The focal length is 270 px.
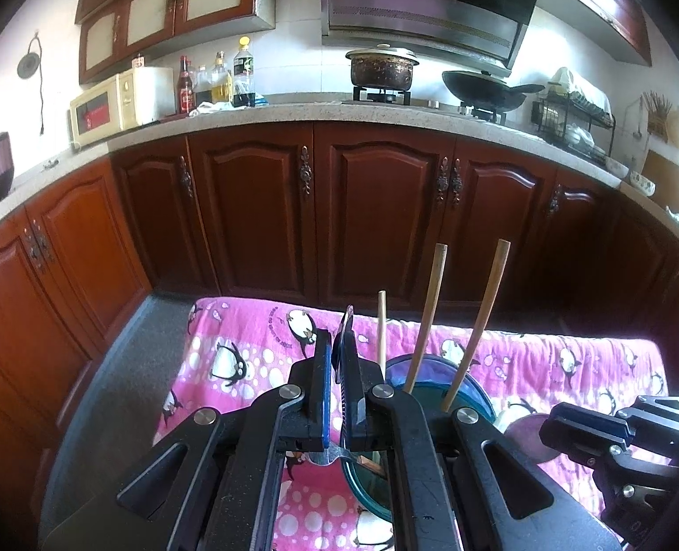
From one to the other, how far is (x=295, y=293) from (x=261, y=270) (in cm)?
15.5

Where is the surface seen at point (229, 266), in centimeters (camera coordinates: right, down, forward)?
(-40.8, -3.5, 95.0)

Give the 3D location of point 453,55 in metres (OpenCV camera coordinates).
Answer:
(0.513, -0.974, 0.832)

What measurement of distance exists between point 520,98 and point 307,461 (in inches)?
43.72

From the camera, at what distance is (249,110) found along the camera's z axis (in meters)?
0.607

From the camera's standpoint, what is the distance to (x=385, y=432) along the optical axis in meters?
0.067

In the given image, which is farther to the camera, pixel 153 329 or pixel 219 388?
pixel 153 329

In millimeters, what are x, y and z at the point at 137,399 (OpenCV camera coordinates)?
(-706, 438, 688)

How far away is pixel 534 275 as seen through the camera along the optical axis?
2.887 ft

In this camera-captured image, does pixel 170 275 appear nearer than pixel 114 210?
No

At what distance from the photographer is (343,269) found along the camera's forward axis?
93.1 centimetres

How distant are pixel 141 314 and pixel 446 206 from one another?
1292 mm

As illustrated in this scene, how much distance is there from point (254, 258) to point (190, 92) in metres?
0.747

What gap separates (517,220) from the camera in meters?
0.756

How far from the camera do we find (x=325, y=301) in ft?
3.369

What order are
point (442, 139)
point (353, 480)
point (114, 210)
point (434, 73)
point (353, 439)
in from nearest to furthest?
point (353, 439)
point (353, 480)
point (442, 139)
point (114, 210)
point (434, 73)

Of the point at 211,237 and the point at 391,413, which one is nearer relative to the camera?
the point at 391,413

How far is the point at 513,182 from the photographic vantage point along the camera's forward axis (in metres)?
0.685

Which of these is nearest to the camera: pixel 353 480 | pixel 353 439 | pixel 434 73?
pixel 353 439

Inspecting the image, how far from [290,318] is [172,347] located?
2.798 feet

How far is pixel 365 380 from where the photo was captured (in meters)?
0.087

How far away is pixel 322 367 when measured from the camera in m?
0.089

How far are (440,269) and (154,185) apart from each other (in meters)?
0.962
